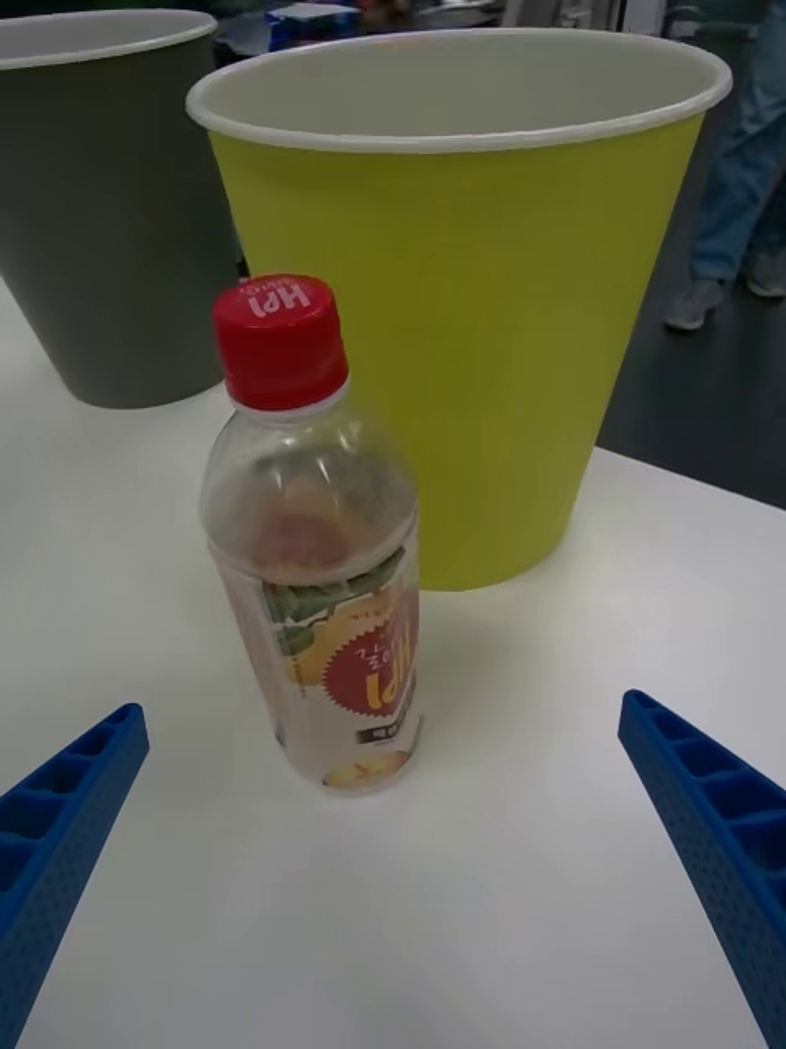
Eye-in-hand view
Input: Farther one, the green bin or the bottle?
Output: The green bin
Input: gripper aperture needed for the bottle, in m? A rough figure will do.
Output: Approx. 0.06 m
